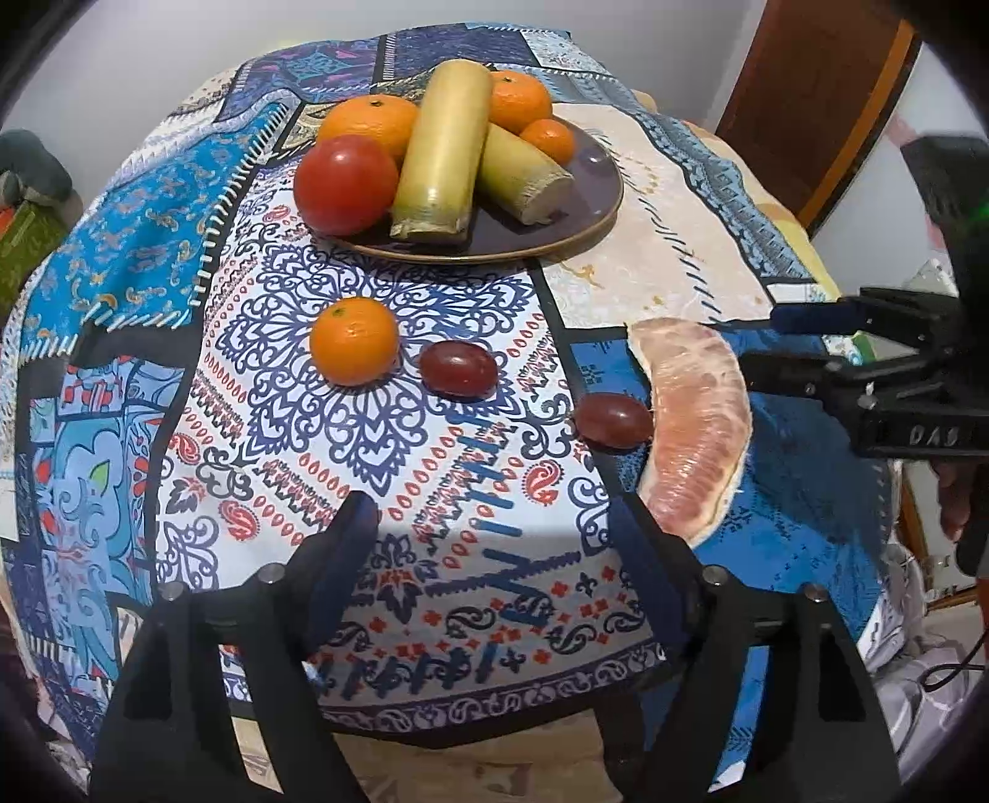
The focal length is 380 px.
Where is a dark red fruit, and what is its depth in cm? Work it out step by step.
Pixel: (451, 366)
Opposite edges: (418, 364), (497, 372)
Apparent size = sqrt((497 - 418)^2 + (372 - 364)^2) = 79 px
Actual size ≈ 2.8 cm
Depth = focal length * actual size / apparent size = 380 * 2.8 / 79 = 13.5 cm
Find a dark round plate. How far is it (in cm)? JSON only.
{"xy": [496, 238], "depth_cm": 17.4}
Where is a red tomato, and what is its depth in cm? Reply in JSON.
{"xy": [345, 188], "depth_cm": 13.0}
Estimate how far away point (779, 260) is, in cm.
22.0
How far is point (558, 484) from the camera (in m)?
0.12
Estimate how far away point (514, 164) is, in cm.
16.1
